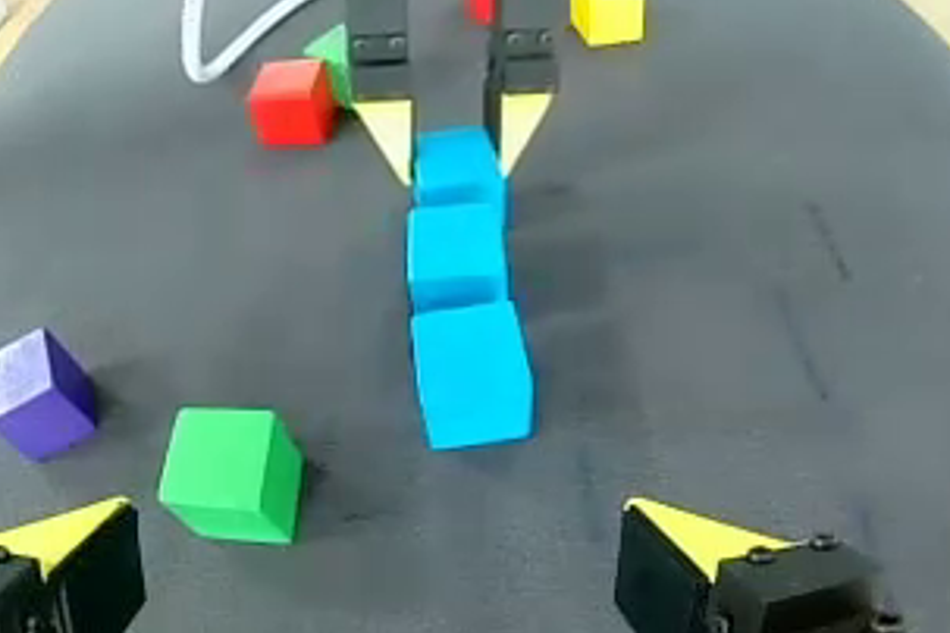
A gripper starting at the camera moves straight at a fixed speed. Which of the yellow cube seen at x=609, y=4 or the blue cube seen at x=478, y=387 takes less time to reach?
The blue cube
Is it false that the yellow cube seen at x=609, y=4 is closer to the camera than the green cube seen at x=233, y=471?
Yes
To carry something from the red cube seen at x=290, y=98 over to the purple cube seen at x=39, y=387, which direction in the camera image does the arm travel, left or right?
Left
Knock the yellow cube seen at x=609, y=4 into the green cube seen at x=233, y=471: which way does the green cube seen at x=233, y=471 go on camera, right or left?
Left
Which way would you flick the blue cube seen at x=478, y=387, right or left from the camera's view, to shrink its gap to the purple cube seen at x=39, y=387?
Left
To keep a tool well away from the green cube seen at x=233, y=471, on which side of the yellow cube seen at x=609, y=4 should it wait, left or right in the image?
Right
